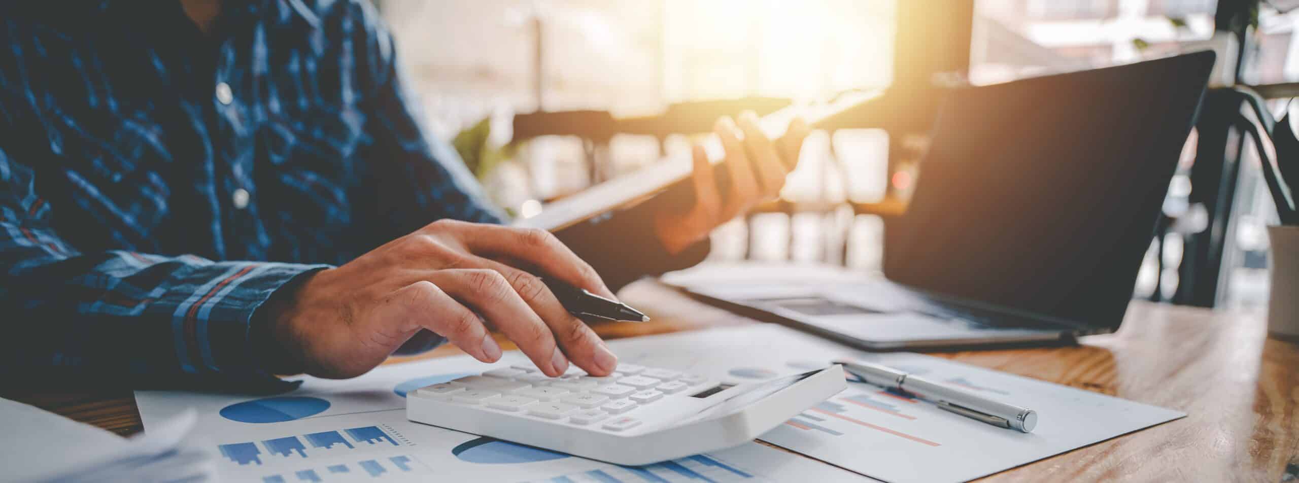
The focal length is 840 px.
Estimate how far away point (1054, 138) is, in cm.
61.2
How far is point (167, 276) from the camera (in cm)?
45.1
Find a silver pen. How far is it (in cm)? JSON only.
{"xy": [946, 398], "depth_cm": 38.9}
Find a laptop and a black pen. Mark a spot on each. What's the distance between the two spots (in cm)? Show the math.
Laptop: at (1002, 219), depth ≈ 65.4 cm
Black pen: at (591, 303), depth ≈ 41.1 cm
Difference across the image ≈ 30.7 cm
Depth difference = 65.4 - 41.1 = 24.3 cm
Distance = √(difference across the image² + depth difference²) = √(30.7² + 24.3²) = 39.2 cm
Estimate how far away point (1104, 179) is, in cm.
56.2
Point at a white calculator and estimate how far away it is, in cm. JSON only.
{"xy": [617, 410], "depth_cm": 34.0}
